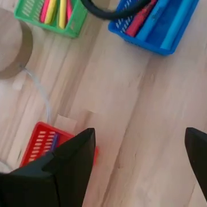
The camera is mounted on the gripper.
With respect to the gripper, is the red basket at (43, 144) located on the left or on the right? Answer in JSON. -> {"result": "left"}
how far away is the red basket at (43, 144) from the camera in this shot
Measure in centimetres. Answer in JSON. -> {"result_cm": 32.6}
